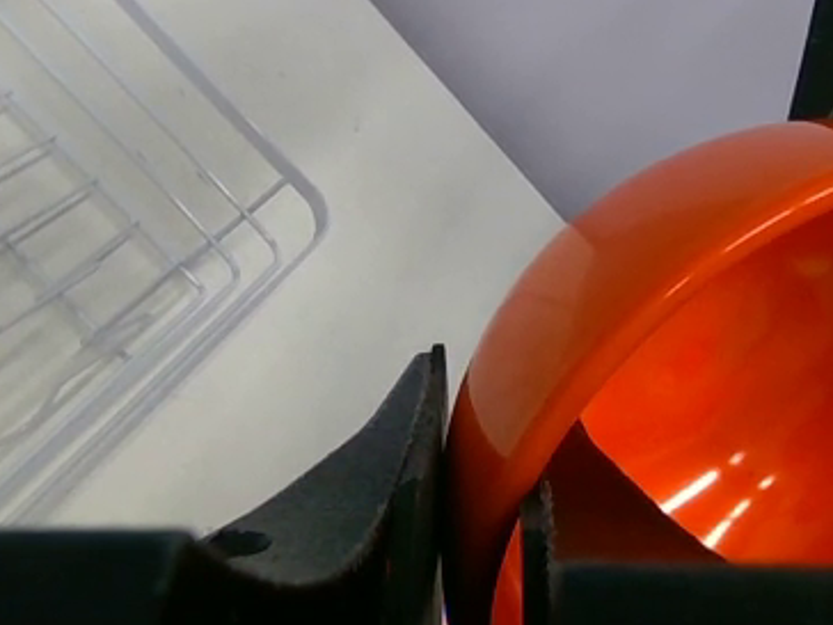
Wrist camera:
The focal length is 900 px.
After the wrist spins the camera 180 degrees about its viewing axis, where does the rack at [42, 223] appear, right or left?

Right.

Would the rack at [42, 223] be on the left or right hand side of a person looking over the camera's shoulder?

Left.

